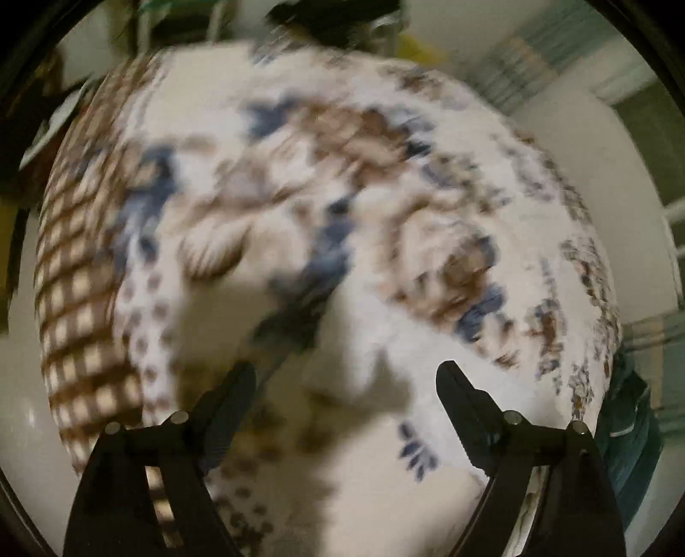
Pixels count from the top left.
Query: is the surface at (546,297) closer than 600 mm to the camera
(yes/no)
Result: yes
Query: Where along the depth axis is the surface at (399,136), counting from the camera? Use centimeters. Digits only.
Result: 25.7
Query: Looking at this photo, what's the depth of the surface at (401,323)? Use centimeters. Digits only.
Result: 18.5
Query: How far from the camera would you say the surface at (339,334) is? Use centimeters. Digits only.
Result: 16.5
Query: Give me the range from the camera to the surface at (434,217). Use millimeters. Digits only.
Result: 237
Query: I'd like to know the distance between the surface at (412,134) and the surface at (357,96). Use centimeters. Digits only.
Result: 8.1
